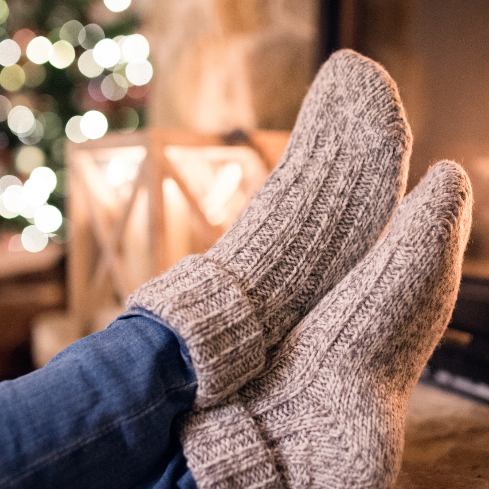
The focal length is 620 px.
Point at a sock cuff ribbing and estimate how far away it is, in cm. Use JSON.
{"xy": [204, 322], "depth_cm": 36.3}
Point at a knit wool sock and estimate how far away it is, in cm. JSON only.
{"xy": [291, 228], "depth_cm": 44.3}
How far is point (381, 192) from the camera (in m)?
0.472
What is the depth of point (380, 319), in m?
0.391
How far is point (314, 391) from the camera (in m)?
0.389
